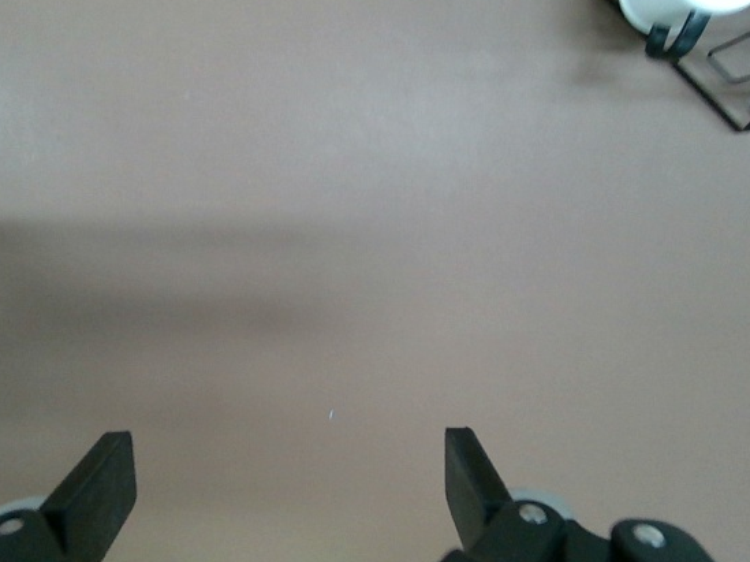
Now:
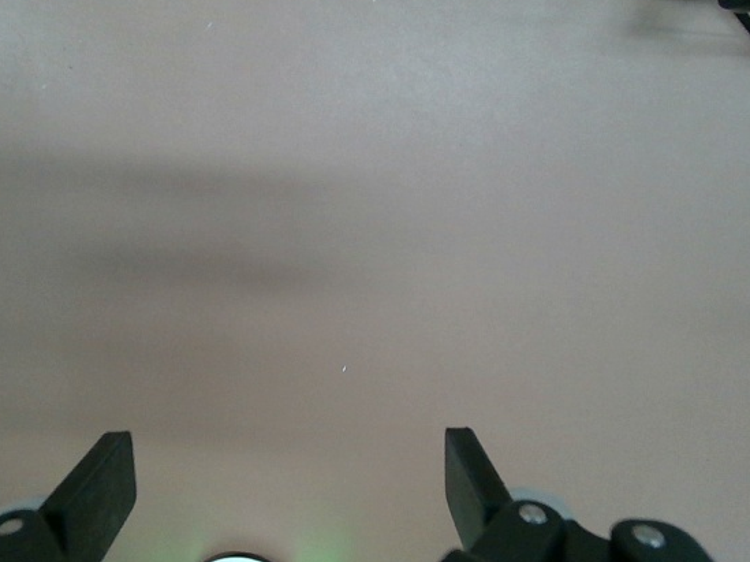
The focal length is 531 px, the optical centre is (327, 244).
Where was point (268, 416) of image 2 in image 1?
[258, 465]
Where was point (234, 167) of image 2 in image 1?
[215, 223]
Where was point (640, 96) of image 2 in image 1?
[590, 139]
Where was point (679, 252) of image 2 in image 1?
[643, 282]
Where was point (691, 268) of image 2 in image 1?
[656, 297]
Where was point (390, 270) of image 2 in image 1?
[369, 314]
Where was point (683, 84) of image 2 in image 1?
[628, 126]
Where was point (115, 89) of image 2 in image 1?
[101, 156]
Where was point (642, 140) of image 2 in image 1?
[597, 178]
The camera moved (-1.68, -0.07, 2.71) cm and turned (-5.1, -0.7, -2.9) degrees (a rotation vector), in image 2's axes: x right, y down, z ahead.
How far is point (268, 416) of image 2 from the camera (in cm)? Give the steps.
Match in image 1: (258, 465)
Lens distortion: small
With the camera's turn undone = (258, 465) rotated by (5.1, 0.7, 2.9) degrees = (257, 408)
Disparity in x = 257 - 268 = -11 px
Pixels from centre = 257 - 327 = -70 px
Depth = (focal length * move right - pixels from centre * move ahead) / disparity = (531 * (-1.68) - (-70) * 2.71) / (-11) = (-892.08 - (-189.7)) / (-11) = -702.38 / (-11) = 63.9 cm
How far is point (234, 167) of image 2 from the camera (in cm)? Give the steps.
Match in image 1: (215, 223)
Lens distortion: small
With the camera's turn undone = (215, 223) rotated by (5.1, 0.7, 2.9) degrees = (223, 170)
Disparity in x = 223 - 234 = -11 px
Pixels from centre = 223 - 327 = -104 px
Depth = (focal length * move right - pixels from centre * move ahead) / disparity = (531 * (-1.68) - (-104) * 2.71) / (-11) = (-892.08 - (-281.84)) / (-11) = -610.24 / (-11) = 55.5 cm
